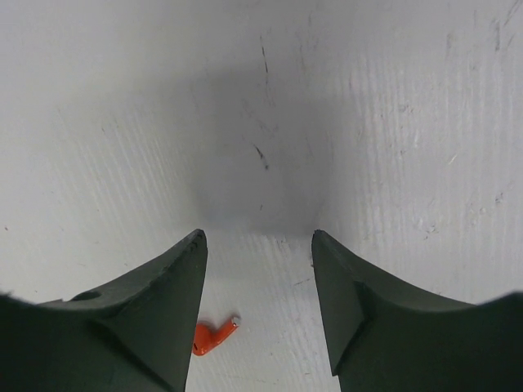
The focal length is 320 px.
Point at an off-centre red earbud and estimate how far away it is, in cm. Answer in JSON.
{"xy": [214, 336], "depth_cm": 18.0}
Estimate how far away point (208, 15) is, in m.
0.126
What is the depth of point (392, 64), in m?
0.126
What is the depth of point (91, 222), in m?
0.168
